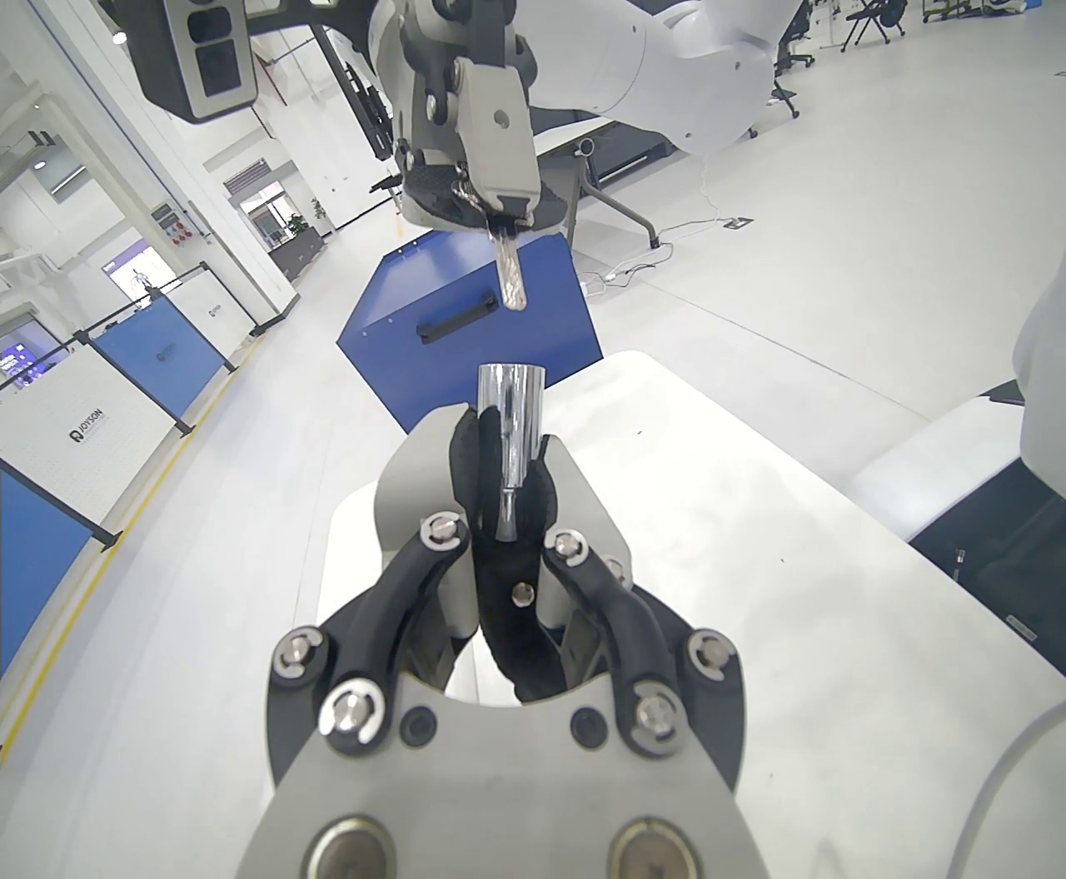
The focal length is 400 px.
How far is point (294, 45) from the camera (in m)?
4.713
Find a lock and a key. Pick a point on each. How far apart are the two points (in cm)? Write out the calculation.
Lock: at (509, 415), depth ≈ 11.2 cm
Key: at (509, 278), depth ≈ 13.0 cm
Offset in the image plane ≈ 4.7 cm
Depth offset = 13.0 - 11.2 = 1.8 cm
Total distance = √(offset in the image plane² + depth offset²) = √(4.7² + 1.8²) = 5.0 cm
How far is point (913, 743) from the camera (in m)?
0.223
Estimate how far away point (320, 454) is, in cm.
223.8
